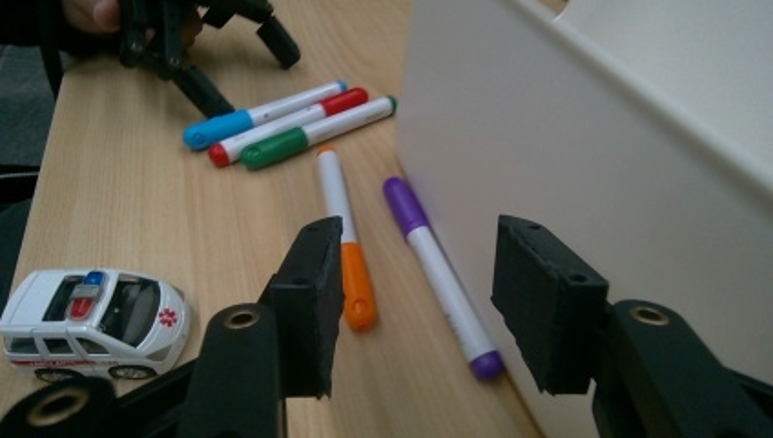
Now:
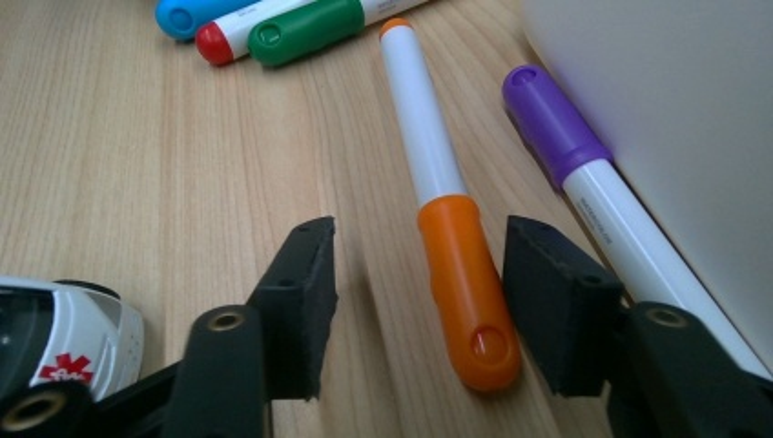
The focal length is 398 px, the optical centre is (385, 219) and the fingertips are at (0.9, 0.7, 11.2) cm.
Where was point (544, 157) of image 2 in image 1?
[400, 224]
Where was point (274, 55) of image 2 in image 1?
[255, 163]
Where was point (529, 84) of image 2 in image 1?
[395, 186]
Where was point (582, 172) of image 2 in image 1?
[416, 231]
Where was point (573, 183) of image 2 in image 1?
[411, 236]
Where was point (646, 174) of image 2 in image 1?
[445, 233]
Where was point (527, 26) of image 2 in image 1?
[398, 151]
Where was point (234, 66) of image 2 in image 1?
[229, 167]
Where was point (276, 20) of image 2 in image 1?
[257, 144]
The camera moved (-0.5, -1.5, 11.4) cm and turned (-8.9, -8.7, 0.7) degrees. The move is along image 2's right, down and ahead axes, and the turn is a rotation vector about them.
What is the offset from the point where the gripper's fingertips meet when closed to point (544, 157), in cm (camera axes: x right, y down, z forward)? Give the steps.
In image 1: (400, 224)
Lens distortion: small
With the camera's turn undone = (400, 224) rotated by (8.9, 8.7, -0.7) degrees = (462, 161)
Shift in x = 462 − 544 = -82 px
Pixels from centre = 462 − 385 = 77 px
Depth = (focal length × move right − pixels from centre × move ahead) / shift = (398 × (-0.5) − 77 × 11.4) / (-82) = (-199 − 877.8) / (-82) = -1076.8 / (-82) = 13.1 cm
Right of the camera = (x − centre x) × depth / focal length = (544 − 385) × 13.1 / 398 = 5.2 cm
Down from the camera = (y − centre y) × depth / focal length = (157 − 219) × 13.1 / 398 = -2.0 cm
From the fingertips = (right, down, depth) − fingertips = (5.2, -2.0, 13.1) − (0.9, 0.7, 11.2) = (4.3, -2.7, 1.9) cm
Between the fingers? no
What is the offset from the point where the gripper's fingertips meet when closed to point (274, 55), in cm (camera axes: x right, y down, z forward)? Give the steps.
In image 1: (255, 163)
Lens distortion: small
With the camera's turn undone = (255, 163) rotated by (8.9, 8.7, -0.7) degrees = (315, 103)
Shift in y = 103 − 55 = 48 px
Pixels from centre = 103 − 219 = -116 px
Depth = (focal length × move down − pixels from centre × move ahead) / shift = (398 × (-1.5) − (-116) × 11.4) / 48 = (-597 − (-1322.4)) / 48 = 725.4 / 48 = 15.1 cm
Right of the camera = (x − centre x) × depth / focal length = (274 − 385) × 15.1 / 398 = -4.2 cm
Down from the camera = (y − centre y) × depth / focal length = (55 − 219) × 15.1 / 398 = -6.2 cm
From the fingertips = (right, down, depth) − fingertips = (-4.2, -6.2, 15.1) − (0.9, 0.7, 11.2) = (-5.1, -6.9, 3.9) cm
Between the fingers? no
